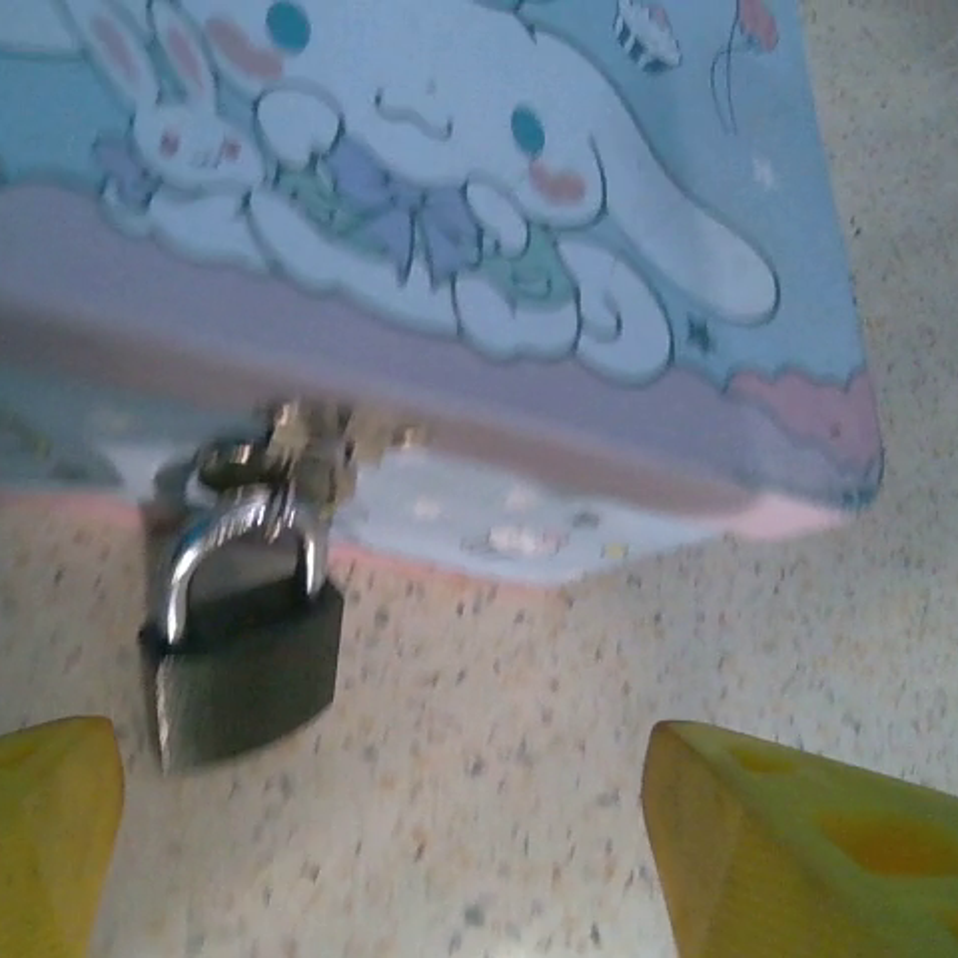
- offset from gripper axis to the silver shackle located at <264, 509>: left by 0.016 m and up by 0.021 m
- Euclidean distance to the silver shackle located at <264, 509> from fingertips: 0.036 m
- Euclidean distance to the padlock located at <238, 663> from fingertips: 0.030 m
